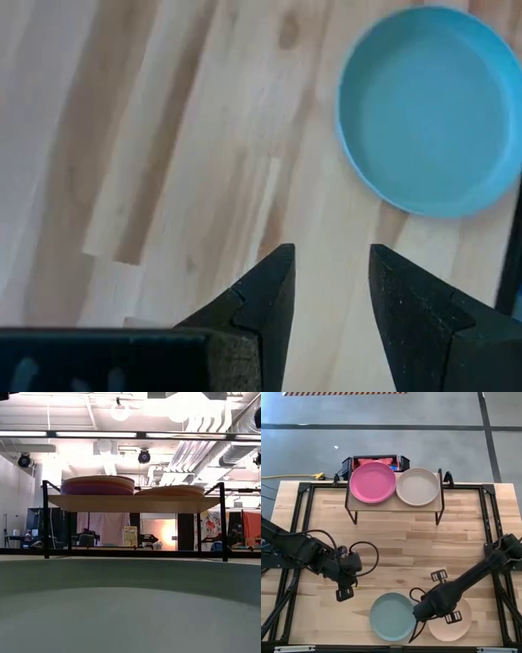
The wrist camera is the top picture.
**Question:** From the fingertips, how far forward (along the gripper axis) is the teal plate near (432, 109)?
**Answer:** Approx. 0.237 m.

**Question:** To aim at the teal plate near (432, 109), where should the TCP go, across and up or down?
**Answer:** 0.106 m to the right, 0.023 m up.

